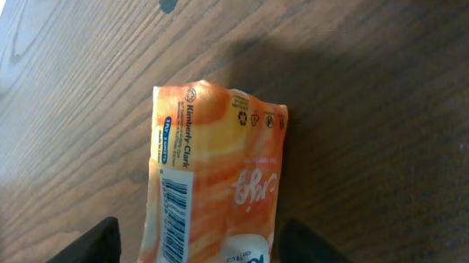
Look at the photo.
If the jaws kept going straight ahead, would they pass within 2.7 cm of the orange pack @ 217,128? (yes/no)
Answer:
no
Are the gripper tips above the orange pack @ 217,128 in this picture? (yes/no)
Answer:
no
